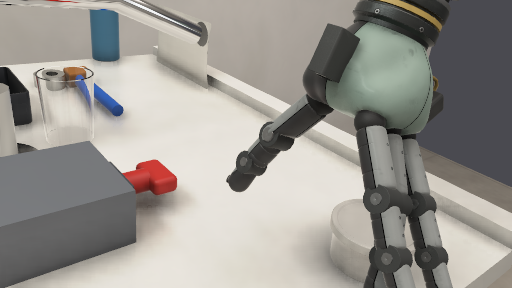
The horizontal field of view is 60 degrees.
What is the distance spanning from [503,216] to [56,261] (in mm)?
478

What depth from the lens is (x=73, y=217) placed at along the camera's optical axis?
0.378 metres

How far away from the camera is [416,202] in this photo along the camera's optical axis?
28.6 cm

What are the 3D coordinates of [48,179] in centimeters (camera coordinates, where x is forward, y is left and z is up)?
(40.9, 19.3, -3.3)

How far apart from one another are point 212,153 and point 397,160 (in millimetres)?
377

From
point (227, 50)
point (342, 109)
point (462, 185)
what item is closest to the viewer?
point (342, 109)

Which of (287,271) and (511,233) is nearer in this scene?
(287,271)

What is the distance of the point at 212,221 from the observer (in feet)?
1.565

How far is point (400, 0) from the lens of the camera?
276mm

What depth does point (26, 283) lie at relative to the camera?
371 mm

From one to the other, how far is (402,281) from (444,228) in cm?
30.4

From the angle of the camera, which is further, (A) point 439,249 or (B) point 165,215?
(B) point 165,215

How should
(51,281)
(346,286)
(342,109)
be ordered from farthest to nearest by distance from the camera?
(346,286) > (51,281) > (342,109)

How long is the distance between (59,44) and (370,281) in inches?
45.94

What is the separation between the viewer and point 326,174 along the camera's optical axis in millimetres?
602

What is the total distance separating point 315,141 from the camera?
694 millimetres

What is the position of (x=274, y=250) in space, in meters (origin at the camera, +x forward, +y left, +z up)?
(0.443, -0.019, -0.107)

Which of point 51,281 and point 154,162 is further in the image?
point 154,162

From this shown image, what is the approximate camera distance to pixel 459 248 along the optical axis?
18.80 inches

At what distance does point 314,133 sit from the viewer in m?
0.692

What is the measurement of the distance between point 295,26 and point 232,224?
4.504ft

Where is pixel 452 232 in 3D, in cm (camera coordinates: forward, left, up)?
(50.4, -22.5, -10.1)

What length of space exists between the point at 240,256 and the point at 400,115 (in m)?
0.228
